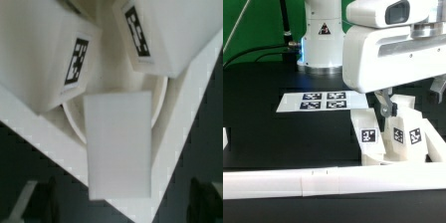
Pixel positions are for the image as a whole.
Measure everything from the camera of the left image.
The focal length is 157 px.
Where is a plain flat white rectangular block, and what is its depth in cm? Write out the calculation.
Location: (121, 144)
Edges: (86, 146), (151, 144)
Span in the image = sqrt((151 - 86)^2 + (146 - 144)^2) = 65 px
True span ≈ 3.4 cm
Depth = focal length * true span / span in the image = 157 * 3.4 / 65 = 8.2 cm
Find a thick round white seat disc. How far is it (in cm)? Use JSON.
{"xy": [72, 117], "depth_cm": 14.4}
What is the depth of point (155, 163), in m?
0.155
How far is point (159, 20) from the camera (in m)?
0.075
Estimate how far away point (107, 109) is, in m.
0.080
